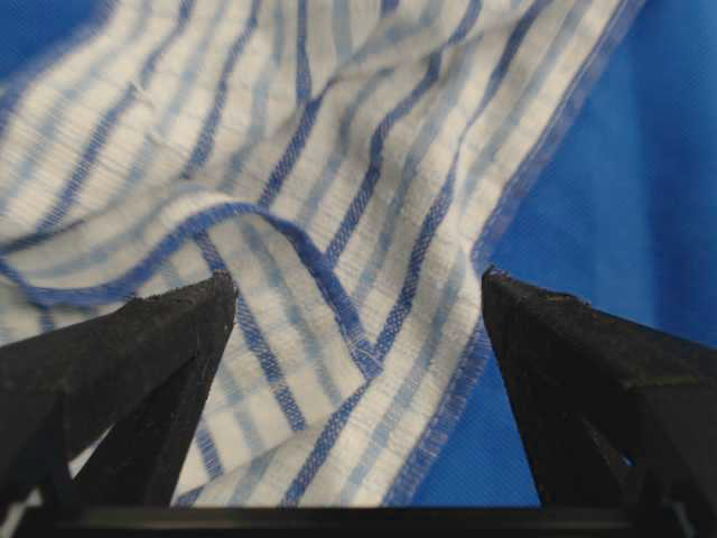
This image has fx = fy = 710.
Measure the point at (440, 61) to the point at (505, 291), straight line. (Unit: mm) Just the number.
114
So which is further, the point at (573, 284) or the point at (505, 291)?
point at (573, 284)
Depth estimate for the point at (670, 314), please. (Unit: mm) Just the number.
215
camera to the point at (106, 478) distance pls
(Unit: mm) Just the number.
126
Please estimate how far the point at (573, 284) lies from the point at (106, 478). (Unit: mm) Just the number.
148
If you stretched a string from the point at (670, 314) straight to the point at (221, 47), how long would it be? (Unit: mm) Just the number.
165
Quick one: the point at (221, 47) nearer the lens than the point at (67, 418)? Yes or no?
no
